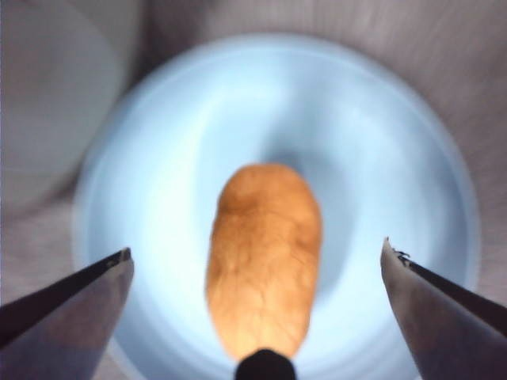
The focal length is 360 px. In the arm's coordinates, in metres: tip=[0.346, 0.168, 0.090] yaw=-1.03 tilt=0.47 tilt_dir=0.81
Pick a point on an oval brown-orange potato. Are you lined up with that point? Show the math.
Oval brown-orange potato: pixel (266, 237)
Going straight down, the gripper lands at: (264, 253)
Gap right in the image ≈ 0.001 m
Gap up in the image ≈ 0.008 m
Image right, in the arm's axes = (cos(yaw), sin(yaw)) = (cos(-1.03), sin(-1.03)) = (0.515, -0.857)
Image up, in the arm's axes = (-sin(yaw), cos(yaw)) = (0.857, 0.515)
Move = gap right × image right + gap up × image up = 0.001 × (0.515, -0.857) + 0.008 × (0.857, 0.515) = (0.007, 0.003) m
Goal = tip + move = (0.346, 0.168) + (0.007, 0.003) = (0.353, 0.171) m
Distance to move = √(0.007² + 0.003²) = 0.008 m
Lined up (within 0.02 m)? 0.008 < 0.02, so yes
